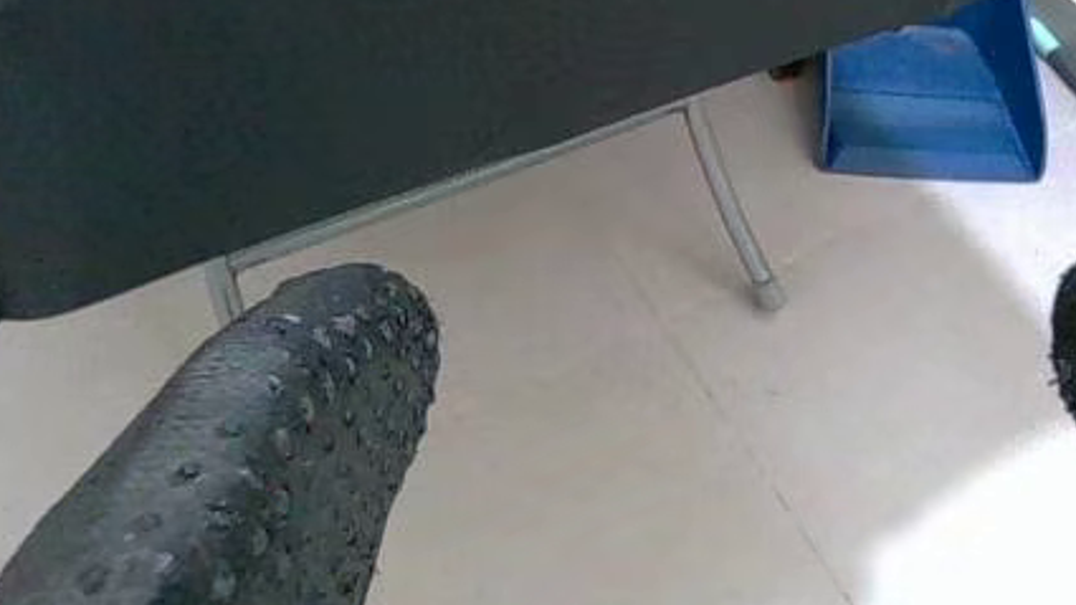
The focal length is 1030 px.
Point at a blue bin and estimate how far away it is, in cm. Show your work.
Position in the image: (935, 92)
Edge pixels: (816, 89), (1039, 83)
Size in the image = √((1039 − 816)² + (89 − 83)²) = 223 px
True size ≈ 21.0 cm
Depth = focal length × true size ÷ size in the image = 1030 × 21.0 ÷ 223 = 97.0 cm
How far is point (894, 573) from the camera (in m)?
0.832
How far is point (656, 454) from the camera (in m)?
0.860
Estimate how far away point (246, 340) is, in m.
0.077
